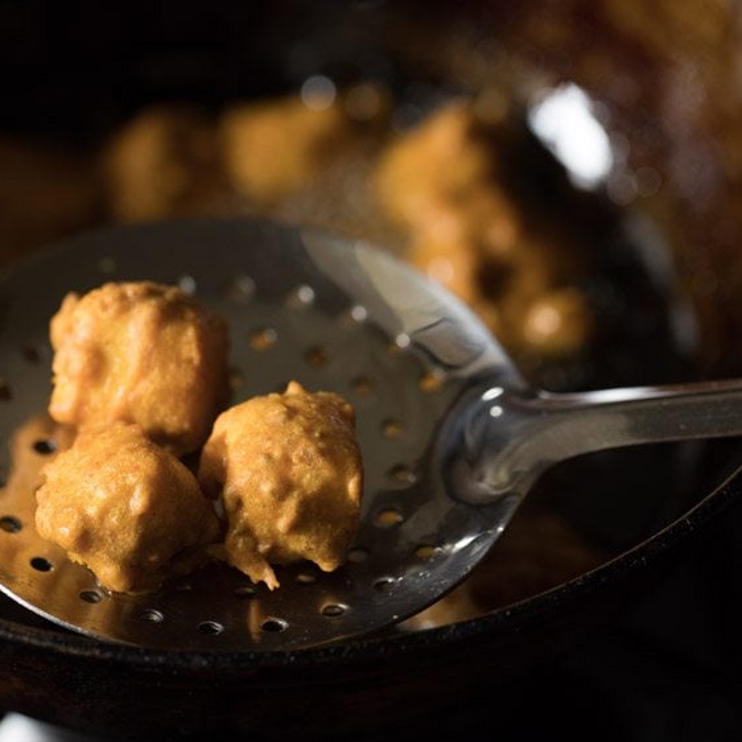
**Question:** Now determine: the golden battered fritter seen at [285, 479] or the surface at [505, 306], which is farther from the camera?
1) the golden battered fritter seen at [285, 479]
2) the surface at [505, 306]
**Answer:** 2

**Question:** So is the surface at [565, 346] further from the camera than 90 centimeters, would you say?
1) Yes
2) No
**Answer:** 2

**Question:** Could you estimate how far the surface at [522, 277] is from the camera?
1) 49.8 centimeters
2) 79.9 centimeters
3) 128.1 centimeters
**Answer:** 1

